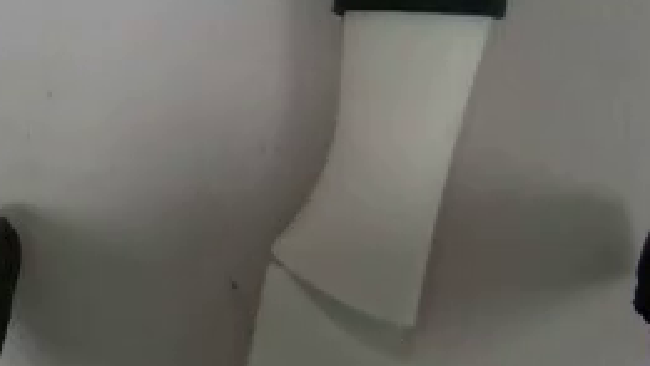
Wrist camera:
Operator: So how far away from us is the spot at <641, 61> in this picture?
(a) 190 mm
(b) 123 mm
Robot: b
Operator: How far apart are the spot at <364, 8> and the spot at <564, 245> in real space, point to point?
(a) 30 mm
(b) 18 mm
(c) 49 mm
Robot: c
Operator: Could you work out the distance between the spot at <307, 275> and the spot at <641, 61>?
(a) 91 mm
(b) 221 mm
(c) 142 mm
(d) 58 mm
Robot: d
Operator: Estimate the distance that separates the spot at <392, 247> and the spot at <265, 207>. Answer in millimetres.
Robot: 20 mm
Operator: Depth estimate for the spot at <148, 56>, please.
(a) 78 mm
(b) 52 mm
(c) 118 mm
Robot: c
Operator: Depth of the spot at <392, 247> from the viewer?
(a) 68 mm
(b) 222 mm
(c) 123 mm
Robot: c
